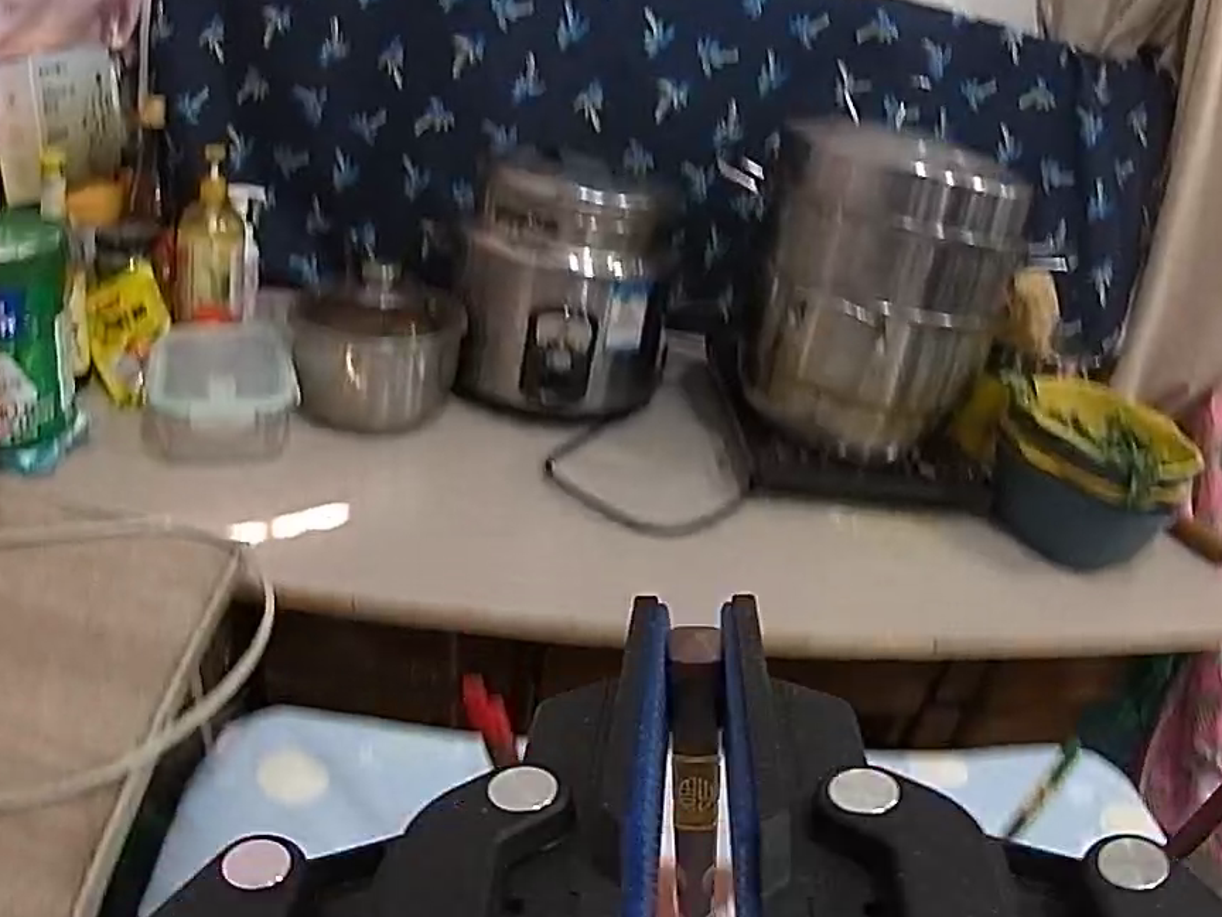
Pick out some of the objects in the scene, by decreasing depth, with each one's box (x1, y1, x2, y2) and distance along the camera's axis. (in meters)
- silver rice cooker: [457, 151, 676, 417]; 0.855 m
- stainless steel pot: [743, 122, 1031, 458]; 0.798 m
- stainless steel pot: [291, 263, 467, 433]; 0.796 m
- clear plastic container: [144, 323, 298, 460]; 0.704 m

